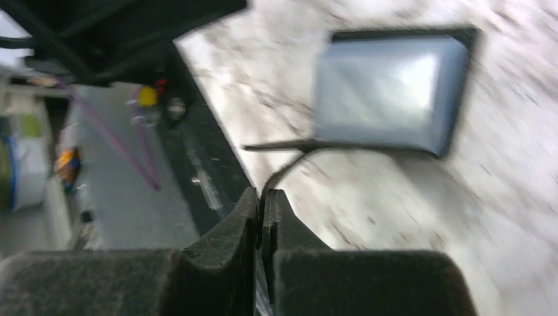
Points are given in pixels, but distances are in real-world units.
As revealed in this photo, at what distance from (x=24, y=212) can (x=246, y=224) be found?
249.9 cm

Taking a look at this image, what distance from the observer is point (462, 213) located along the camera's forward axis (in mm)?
187

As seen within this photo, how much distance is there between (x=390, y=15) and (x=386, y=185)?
0.119 m

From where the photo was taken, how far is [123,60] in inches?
5.69

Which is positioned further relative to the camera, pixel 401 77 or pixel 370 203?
pixel 370 203

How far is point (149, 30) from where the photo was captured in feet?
0.452

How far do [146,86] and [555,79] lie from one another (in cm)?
44.1

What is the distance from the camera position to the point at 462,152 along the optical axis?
18.5 cm

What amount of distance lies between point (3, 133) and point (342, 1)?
101.94 inches

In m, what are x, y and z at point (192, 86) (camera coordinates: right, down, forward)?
(-0.110, -0.091, 0.392)

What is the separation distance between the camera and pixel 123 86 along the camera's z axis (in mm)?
559

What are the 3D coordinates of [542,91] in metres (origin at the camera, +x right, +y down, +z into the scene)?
(0.138, -0.035, 0.158)

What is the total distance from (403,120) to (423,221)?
6.8 cm

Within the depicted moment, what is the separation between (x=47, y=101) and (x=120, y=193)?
229.8 cm

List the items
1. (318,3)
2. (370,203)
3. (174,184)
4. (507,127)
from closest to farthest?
(507,127) → (370,203) → (318,3) → (174,184)

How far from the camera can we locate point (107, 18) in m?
0.130

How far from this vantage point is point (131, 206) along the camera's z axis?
0.552m

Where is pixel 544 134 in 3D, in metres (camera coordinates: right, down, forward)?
(0.139, -0.012, 0.158)

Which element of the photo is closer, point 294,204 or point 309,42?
point 309,42

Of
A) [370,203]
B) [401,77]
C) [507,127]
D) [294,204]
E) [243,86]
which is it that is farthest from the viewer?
[243,86]

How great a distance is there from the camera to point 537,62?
0.520ft

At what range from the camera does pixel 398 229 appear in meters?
0.216
